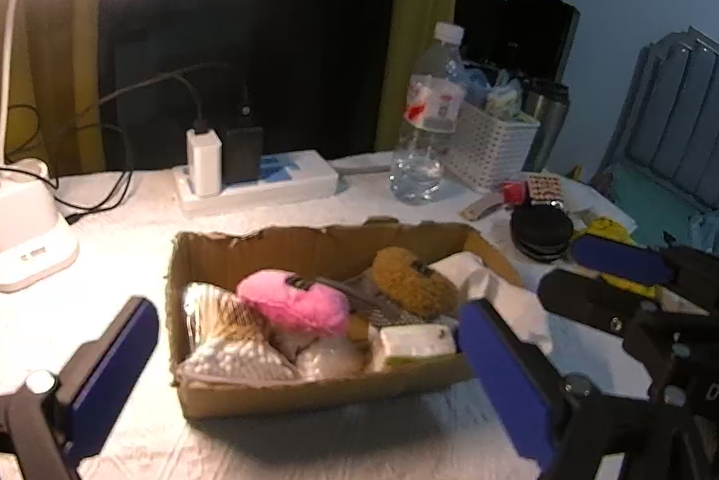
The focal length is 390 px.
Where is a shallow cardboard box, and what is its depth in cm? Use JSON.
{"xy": [309, 399], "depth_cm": 21.2}
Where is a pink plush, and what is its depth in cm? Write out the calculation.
Position in the image: (297, 299)
Endpoints: (239, 283), (347, 323)
Apparent size = √((347 − 239)² + (323 − 283)²) = 115 px
Actual size ≈ 7.4 cm
Distance from the camera = focal length × actual size / apparent size = 390 × 7.4 / 115 = 25.1 cm
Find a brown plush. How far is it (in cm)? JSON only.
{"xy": [413, 282], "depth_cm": 26.0}
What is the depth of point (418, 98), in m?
0.416
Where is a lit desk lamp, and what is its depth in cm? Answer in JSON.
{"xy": [23, 230], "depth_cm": 29.7}
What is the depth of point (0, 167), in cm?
27.5
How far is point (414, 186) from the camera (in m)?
0.471
